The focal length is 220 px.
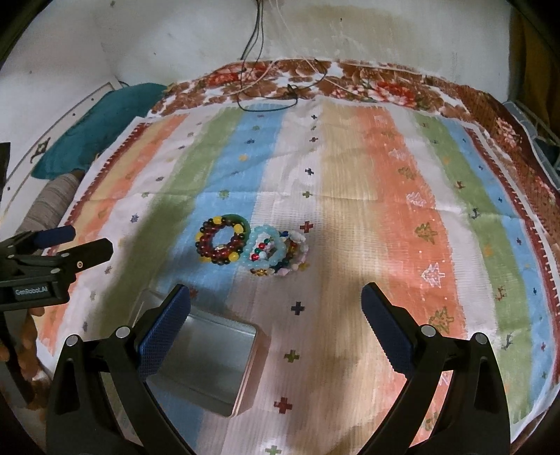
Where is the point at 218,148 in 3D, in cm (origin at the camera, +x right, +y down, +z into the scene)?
(-14.1, -18.3, 45.6)

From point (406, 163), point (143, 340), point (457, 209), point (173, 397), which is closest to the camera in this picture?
point (143, 340)

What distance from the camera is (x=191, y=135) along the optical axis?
0.52 metres

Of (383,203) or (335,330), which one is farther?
(383,203)

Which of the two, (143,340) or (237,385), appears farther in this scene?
(237,385)

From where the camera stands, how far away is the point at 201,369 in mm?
198

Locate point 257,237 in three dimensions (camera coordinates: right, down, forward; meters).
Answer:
(-0.031, 0.012, 0.304)

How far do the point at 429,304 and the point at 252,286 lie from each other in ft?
0.76

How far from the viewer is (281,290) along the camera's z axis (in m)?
0.25

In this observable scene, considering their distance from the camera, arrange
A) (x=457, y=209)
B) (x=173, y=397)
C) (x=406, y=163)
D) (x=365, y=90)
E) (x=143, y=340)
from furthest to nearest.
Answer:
(x=365, y=90), (x=406, y=163), (x=457, y=209), (x=173, y=397), (x=143, y=340)

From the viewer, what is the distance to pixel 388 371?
17.6cm

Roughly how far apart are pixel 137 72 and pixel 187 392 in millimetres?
1344

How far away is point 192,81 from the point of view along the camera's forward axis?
2.493 ft

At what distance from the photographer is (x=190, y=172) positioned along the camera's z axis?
416 millimetres

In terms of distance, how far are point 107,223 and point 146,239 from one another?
5.90 inches

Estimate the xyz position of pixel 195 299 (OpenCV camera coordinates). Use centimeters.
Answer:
(-11.0, 9.3, 25.7)

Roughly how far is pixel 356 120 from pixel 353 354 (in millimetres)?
513

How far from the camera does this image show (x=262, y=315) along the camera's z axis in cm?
23.7

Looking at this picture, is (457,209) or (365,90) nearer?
(457,209)

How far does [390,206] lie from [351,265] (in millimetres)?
127

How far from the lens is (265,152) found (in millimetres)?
425

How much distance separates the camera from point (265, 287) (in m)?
0.26

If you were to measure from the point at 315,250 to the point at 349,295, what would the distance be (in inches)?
2.90
